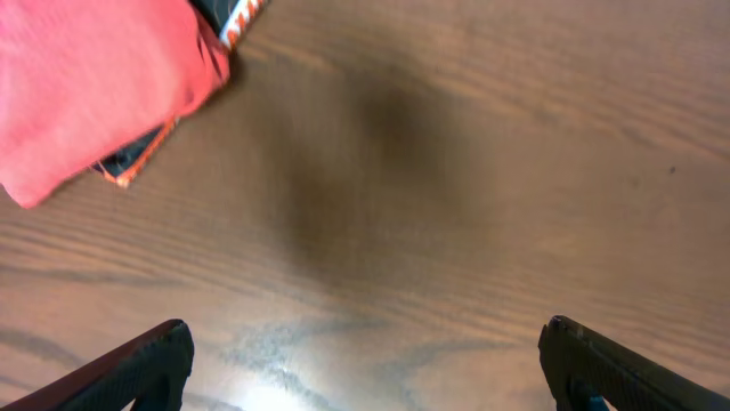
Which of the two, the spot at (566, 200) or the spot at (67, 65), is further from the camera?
the spot at (566, 200)
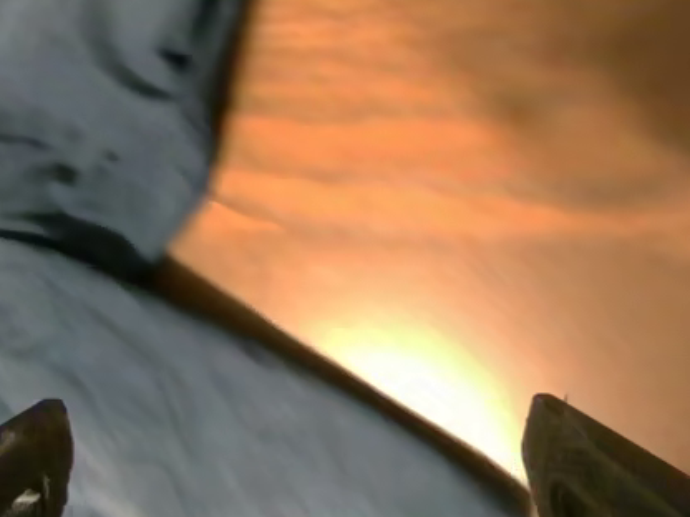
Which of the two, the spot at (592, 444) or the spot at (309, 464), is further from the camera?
the spot at (309, 464)
